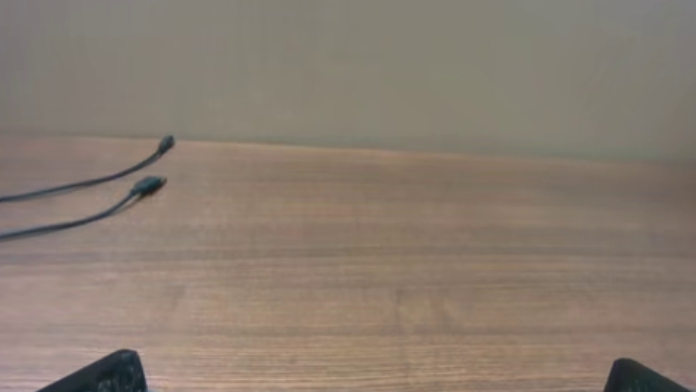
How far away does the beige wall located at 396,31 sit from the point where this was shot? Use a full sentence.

Relative to the camera, the beige wall located at 396,31 sits at a depth of 22.4 in.

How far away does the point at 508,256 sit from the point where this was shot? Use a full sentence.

Relative to the camera, the point at 508,256 sits at a depth of 17.0 in.

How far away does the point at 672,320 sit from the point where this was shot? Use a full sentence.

Relative to the camera, the point at 672,320 sits at a depth of 14.5 in.

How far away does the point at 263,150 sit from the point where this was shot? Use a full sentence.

Relative to the camera, the point at 263,150 sits at a depth of 23.6 in.

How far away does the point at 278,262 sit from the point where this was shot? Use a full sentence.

Relative to the camera, the point at 278,262 sits at a depth of 15.9 in.

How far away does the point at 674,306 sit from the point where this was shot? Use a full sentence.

Relative to the camera, the point at 674,306 sits at a depth of 15.1 in.

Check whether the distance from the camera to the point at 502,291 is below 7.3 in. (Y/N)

N

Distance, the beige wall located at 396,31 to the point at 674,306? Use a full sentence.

distance from the beige wall located at 396,31 to the point at 674,306 is roughly 16.0 in

